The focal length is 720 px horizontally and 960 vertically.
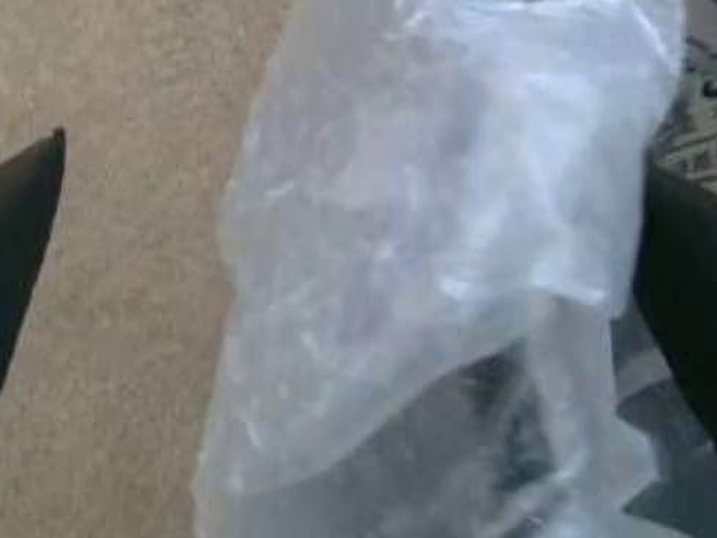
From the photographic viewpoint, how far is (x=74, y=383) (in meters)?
0.340

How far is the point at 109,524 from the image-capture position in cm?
33.2

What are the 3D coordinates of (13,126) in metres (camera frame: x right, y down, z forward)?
(-0.185, -0.057, 0.362)

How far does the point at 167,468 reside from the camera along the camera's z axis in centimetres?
34.2

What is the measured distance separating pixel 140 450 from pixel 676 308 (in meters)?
0.279

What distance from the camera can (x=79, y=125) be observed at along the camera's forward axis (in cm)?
37.1

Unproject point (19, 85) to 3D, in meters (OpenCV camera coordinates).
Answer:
(-0.186, -0.075, 0.369)

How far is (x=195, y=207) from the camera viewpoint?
37.3 cm

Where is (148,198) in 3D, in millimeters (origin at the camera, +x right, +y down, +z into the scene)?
(-111, -28, 369)

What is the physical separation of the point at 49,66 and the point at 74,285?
98mm

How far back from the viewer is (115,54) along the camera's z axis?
1.263 ft

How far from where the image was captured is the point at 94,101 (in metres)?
0.376

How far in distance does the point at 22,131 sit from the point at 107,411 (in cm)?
12.3

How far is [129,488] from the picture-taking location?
33.7cm

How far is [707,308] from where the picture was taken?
0.110 meters
